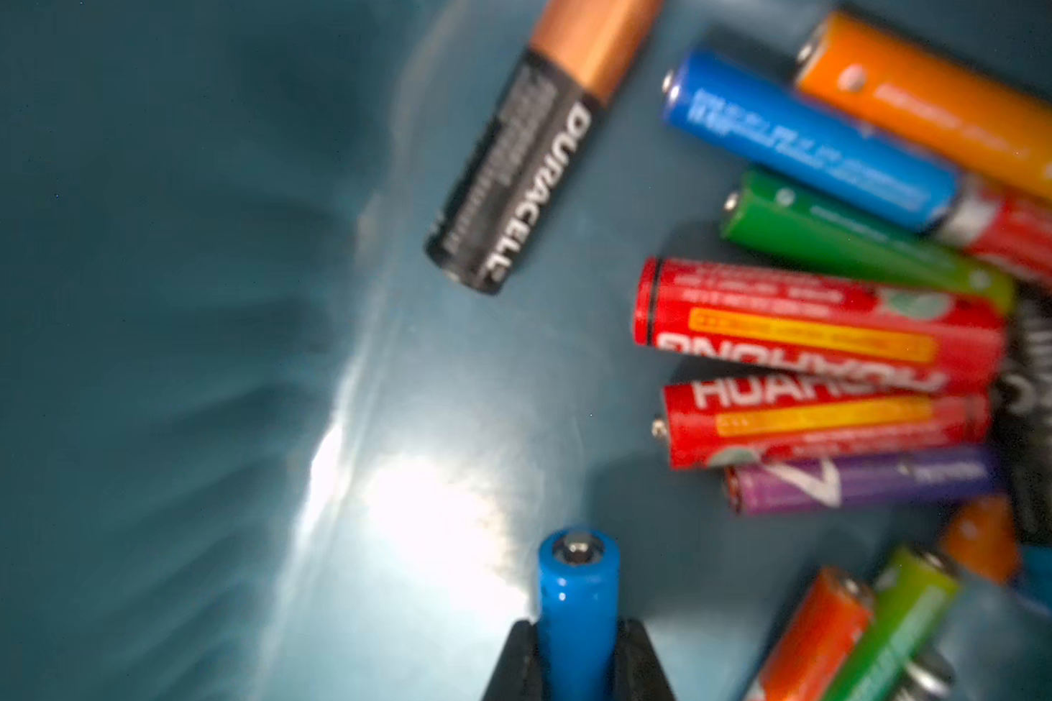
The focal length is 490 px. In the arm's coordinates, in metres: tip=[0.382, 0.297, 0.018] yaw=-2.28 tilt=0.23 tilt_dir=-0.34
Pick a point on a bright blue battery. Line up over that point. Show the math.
Bright blue battery: at (579, 576)
Spot straight below the gripper: (565, 649)
Gap right in the picture ≈ 0.002 m
Gap up in the picture ≈ 0.023 m
Picture right, in the arm's axes = (cos(yaw), sin(yaw)) = (cos(-2.28), sin(-2.28)) = (-0.651, -0.759)
Picture up, in the arm's axes = (-sin(yaw), cos(yaw)) = (0.759, -0.651)
Move = gap right × picture right + gap up × picture up = 0.002 × (-0.651, -0.759) + 0.023 × (0.759, -0.651) = (0.016, -0.016) m
New position = tip + move = (0.382, 0.297) + (0.016, -0.016) = (0.398, 0.281) m
Length of the move = √(0.016² + (-0.016)²) = 0.023 m
Lined up before moving (within 0.02 m)? 0.023 ≥ 0.02, so no
